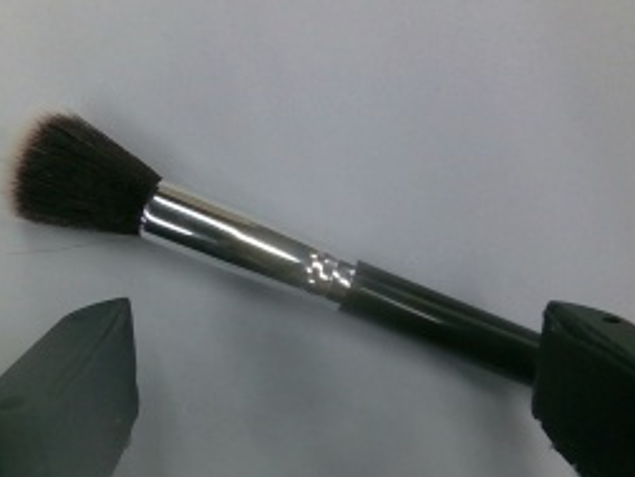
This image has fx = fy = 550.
If you faced the camera, which of your ears, right or left, would be nearer to the polished silver ferrule? right
In a selfie-style mirrored version of this photo, is the polished silver ferrule on the right side? yes
